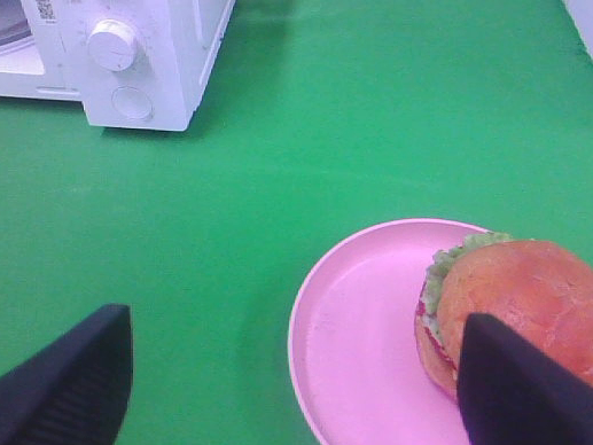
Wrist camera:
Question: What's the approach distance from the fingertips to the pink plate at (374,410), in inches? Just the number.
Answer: 7.2

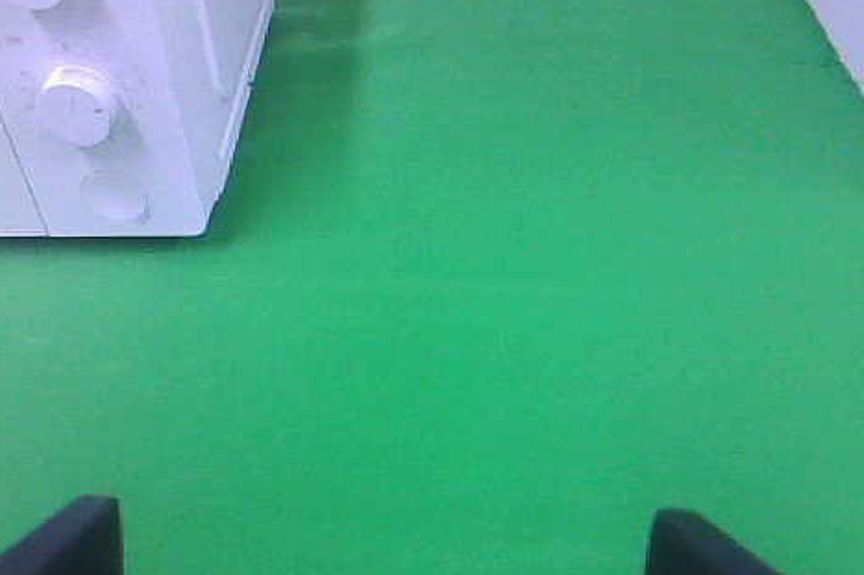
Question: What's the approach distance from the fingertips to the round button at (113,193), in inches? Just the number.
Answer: 16.2

